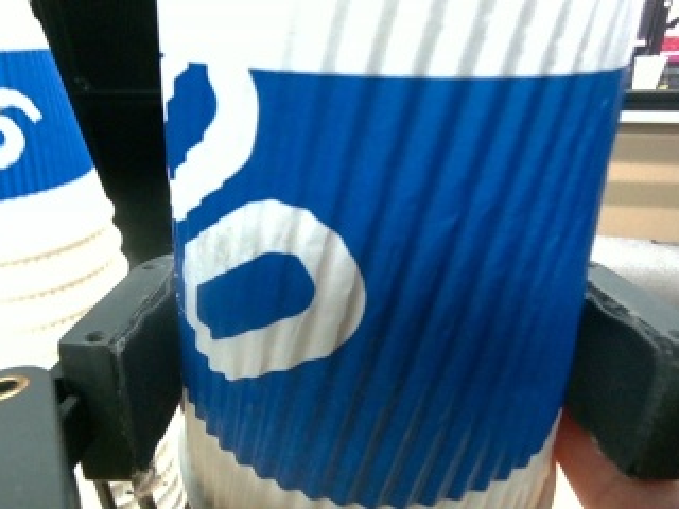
Operator: Any cup in view?
Robot: yes
Operator: Which of the two, pixel (x=83, y=420) or pixel (x=73, y=240), is further from the camera?
Robot: Pixel (x=73, y=240), by depth.
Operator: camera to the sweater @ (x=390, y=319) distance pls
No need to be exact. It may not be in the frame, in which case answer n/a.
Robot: n/a
Operator: how far pixel (x=117, y=459) from pixel (x=565, y=102)
No need to be exact.
Robot: approx 8 centimeters
